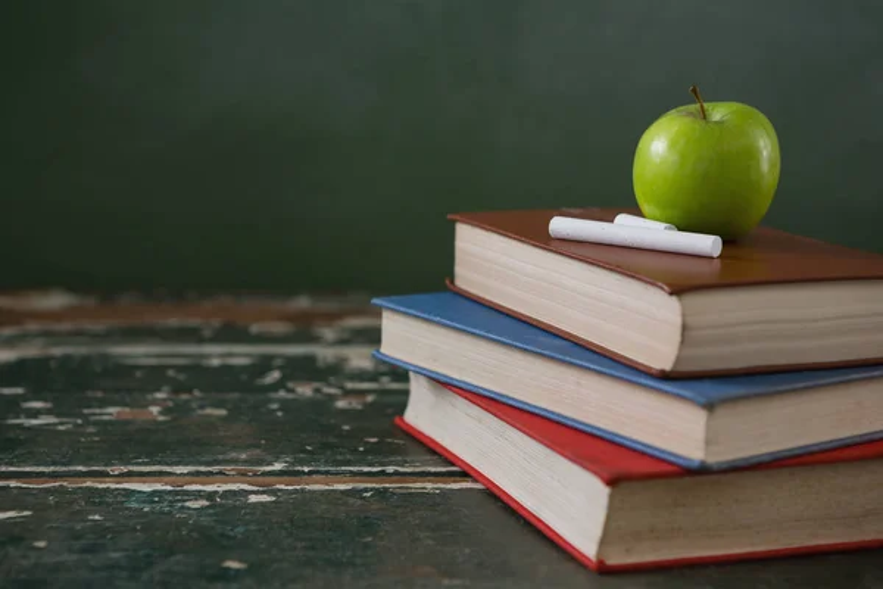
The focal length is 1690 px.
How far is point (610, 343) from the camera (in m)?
0.75
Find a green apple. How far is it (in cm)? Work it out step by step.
Pixel: (708, 168)
Endpoints: (633, 183), (779, 155)
Size in pixels = sqrt((779 - 633)^2 + (183 - 155)^2) = 149 px
Real size ≈ 7.1 cm
Distance = focal length * real size / size in pixels = 1690 * 7.1 / 149 = 80.5 cm
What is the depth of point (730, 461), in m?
0.69
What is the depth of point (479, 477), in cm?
78.7
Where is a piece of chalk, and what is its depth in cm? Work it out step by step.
Pixel: (636, 237)
Endpoints: (549, 226), (723, 246)
Size in pixels = sqrt((723 - 549)^2 + (246 - 226)^2) = 175 px
Real size ≈ 8.1 cm
Distance = focal length * real size / size in pixels = 1690 * 8.1 / 175 = 78.2 cm
